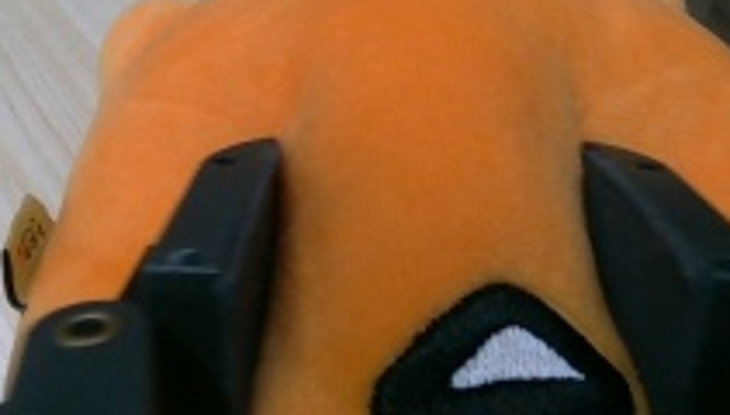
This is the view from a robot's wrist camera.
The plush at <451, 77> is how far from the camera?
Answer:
Close to 4.0 inches.
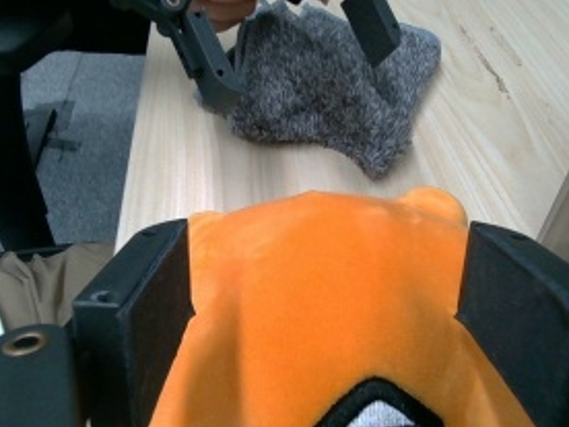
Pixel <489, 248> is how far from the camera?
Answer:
Close to 3.3 inches.
